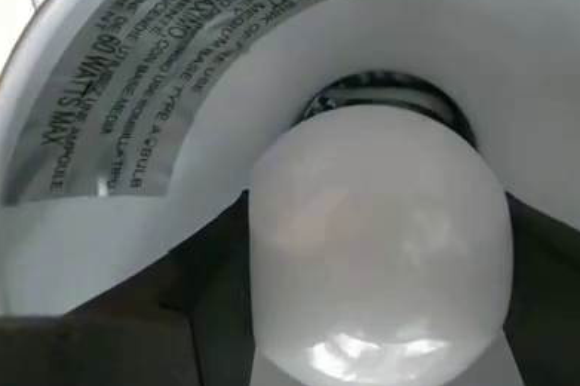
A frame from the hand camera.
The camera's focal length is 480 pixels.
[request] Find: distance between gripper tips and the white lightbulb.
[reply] The fingertips are 0.024 m from the white lightbulb.
